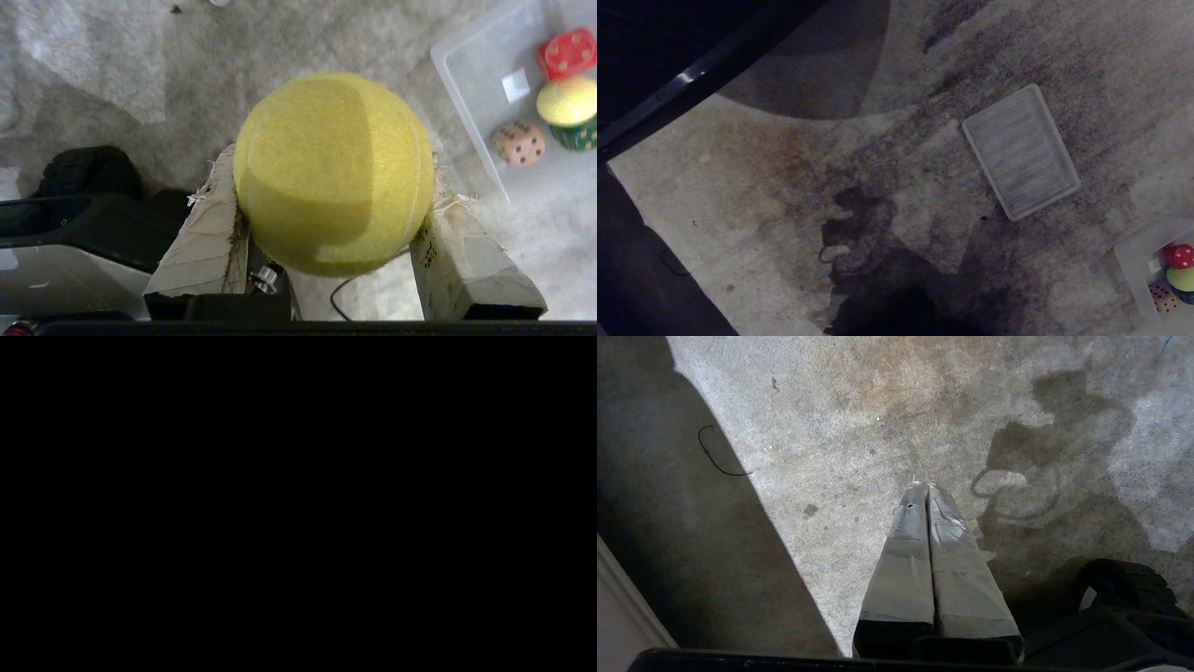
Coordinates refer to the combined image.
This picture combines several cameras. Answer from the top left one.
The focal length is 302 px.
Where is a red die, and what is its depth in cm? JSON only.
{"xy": [566, 52], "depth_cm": 35.6}
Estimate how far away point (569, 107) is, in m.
0.39
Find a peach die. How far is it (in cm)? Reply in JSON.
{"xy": [519, 143], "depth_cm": 41.7}
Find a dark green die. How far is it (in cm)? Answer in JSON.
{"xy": [576, 136], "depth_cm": 41.3}
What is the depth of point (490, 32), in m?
0.39
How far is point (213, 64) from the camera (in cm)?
41.8
